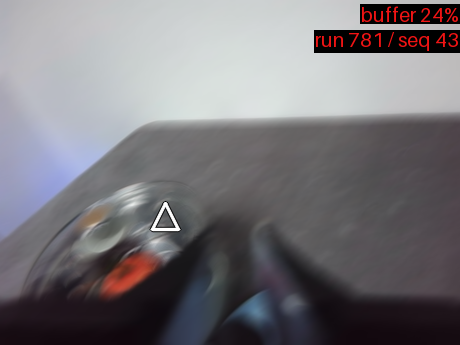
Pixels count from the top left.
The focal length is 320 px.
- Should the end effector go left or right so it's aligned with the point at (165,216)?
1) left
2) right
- 1
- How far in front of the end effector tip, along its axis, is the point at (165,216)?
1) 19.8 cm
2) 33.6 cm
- 2
